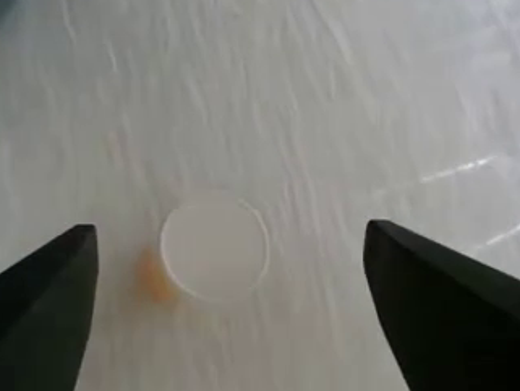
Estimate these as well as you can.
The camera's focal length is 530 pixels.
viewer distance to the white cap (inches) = 4.6
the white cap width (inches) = 1.0
